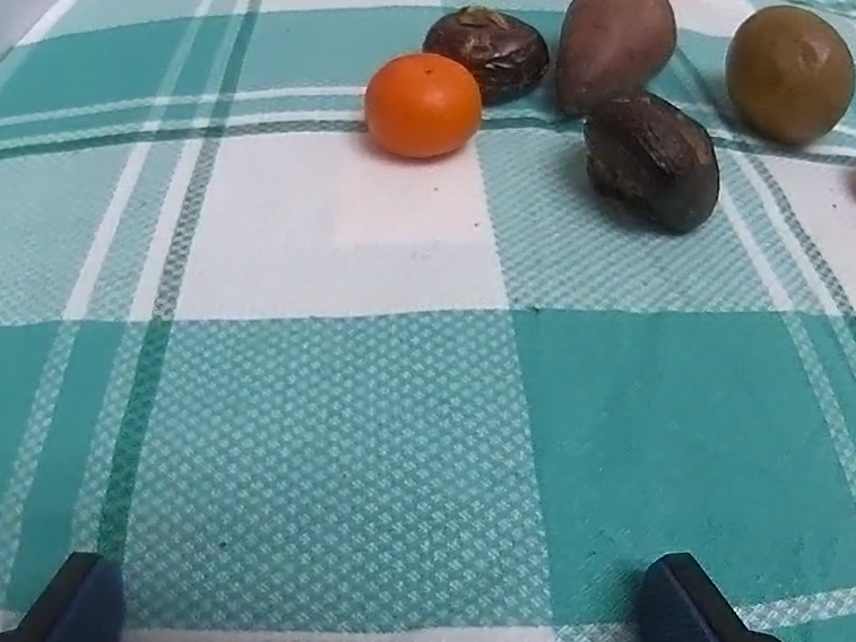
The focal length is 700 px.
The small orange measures 3.2 centimetres across.
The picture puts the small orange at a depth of 17.8 centimetres.
